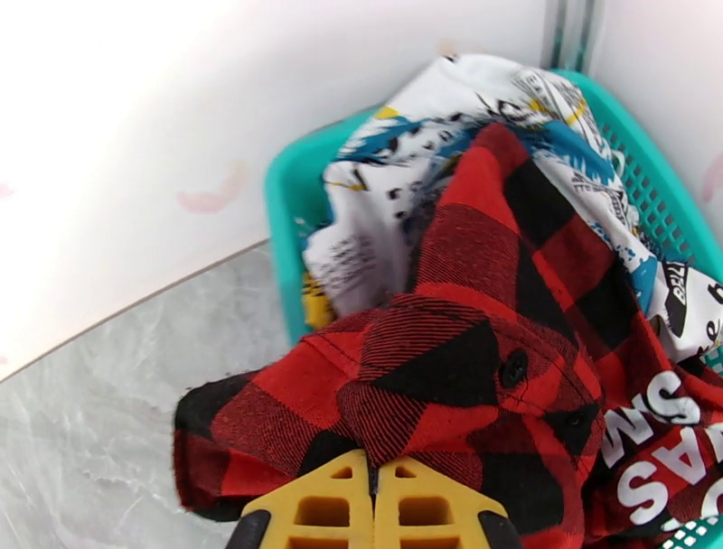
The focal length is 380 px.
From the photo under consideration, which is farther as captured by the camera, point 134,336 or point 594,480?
point 134,336

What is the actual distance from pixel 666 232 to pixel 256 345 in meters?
0.322

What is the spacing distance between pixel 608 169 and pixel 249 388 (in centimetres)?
21.3

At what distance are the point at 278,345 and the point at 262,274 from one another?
0.220ft

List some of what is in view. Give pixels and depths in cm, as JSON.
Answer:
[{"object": "check shirt", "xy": [470, 361], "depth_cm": 9.1}, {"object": "white garment", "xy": [397, 200], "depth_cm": 21.4}]

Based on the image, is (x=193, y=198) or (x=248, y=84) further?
(x=193, y=198)

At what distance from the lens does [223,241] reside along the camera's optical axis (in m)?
0.329

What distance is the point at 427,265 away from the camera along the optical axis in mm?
111

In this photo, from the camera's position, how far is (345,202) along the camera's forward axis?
0.710 feet

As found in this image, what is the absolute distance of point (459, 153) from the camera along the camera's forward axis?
0.213 metres

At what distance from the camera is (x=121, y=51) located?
15.0 centimetres

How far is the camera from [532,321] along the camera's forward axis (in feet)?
0.359

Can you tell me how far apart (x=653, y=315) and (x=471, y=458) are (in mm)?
145

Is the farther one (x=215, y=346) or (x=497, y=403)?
(x=215, y=346)

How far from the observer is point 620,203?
174mm

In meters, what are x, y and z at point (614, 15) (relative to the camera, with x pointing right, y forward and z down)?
(0.172, 0.172, -0.185)

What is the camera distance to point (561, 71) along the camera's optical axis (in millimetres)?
234

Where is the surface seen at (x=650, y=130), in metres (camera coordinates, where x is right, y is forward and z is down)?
(0.208, 0.206, -0.109)
